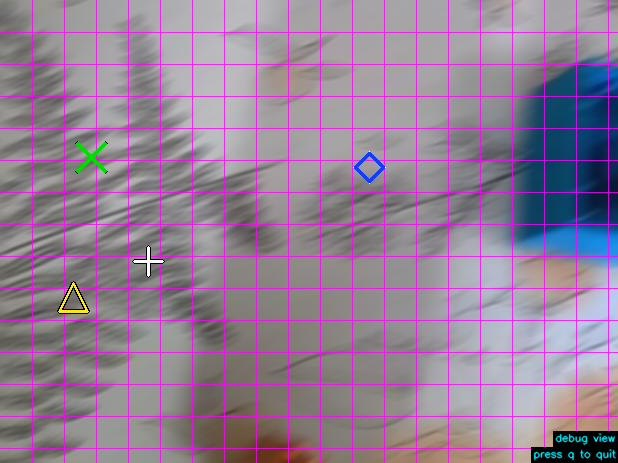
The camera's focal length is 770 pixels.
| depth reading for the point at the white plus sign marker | 135 mm |
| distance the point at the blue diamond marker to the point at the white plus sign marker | 46 mm |
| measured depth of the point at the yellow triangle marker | 131 mm |
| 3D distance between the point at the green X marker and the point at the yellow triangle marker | 25 mm |
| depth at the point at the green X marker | 136 mm |
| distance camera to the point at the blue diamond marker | 149 mm |
